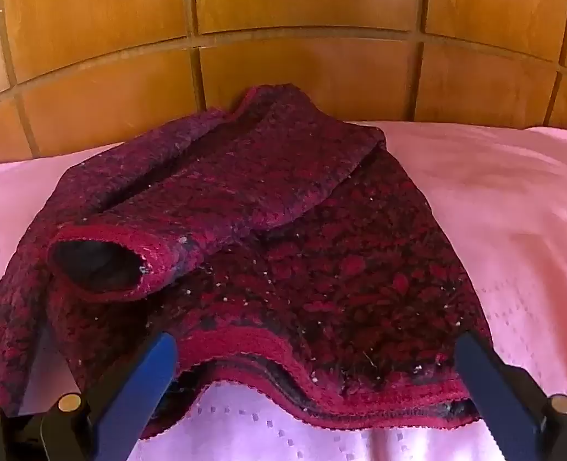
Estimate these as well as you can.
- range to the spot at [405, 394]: 149 millimeters.
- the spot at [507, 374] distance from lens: 70 millimeters.
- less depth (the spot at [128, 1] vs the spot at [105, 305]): The spot at [105, 305].
